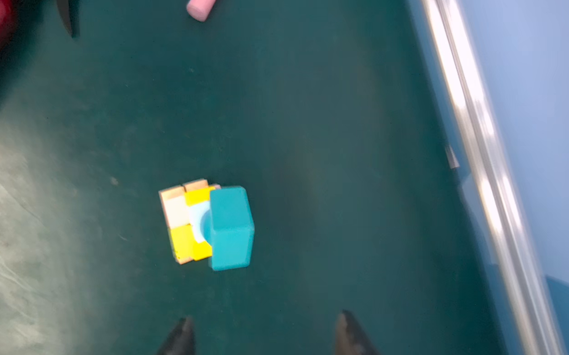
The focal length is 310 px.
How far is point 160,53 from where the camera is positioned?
0.347 metres

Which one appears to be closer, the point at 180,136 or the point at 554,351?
the point at 180,136

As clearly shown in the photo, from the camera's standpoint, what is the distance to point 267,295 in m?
0.377

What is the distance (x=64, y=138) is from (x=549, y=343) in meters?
0.605

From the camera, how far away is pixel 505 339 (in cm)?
49.9

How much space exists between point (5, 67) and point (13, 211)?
0.141 meters

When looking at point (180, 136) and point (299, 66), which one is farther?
point (299, 66)

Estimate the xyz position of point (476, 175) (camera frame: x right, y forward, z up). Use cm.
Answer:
(24.7, 42.6, 0.4)

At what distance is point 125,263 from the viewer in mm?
323

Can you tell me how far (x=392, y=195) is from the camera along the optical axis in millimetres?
448

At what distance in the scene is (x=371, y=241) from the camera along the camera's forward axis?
1.416 feet

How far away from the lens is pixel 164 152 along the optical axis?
0.343 meters

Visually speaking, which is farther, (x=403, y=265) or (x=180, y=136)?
(x=403, y=265)

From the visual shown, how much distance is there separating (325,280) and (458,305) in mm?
211

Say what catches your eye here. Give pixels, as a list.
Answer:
- tower (208, 225)

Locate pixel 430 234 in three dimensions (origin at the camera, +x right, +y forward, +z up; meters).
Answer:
(0.205, 0.466, -0.074)

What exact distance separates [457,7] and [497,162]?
0.189 meters

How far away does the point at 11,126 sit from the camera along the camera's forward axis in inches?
11.42
